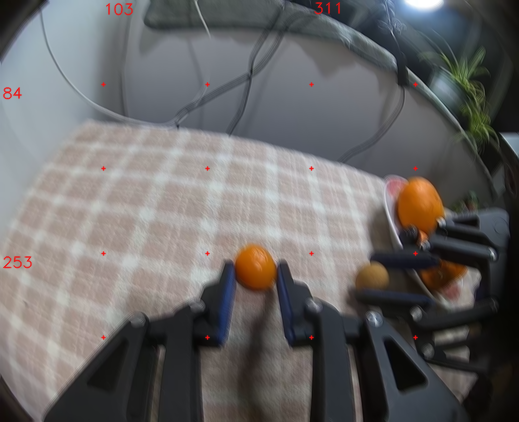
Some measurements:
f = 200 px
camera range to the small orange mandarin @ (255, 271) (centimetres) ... 11
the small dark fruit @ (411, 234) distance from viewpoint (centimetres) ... 14
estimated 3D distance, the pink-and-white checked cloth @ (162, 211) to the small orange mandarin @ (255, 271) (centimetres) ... 8
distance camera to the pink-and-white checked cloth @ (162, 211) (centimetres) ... 14
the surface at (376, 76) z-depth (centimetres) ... 25
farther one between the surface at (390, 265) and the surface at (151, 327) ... surface at (390, 265)
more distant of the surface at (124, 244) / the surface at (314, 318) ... surface at (124, 244)
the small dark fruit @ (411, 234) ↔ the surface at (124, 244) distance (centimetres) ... 24
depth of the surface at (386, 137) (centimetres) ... 36
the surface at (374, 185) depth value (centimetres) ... 25
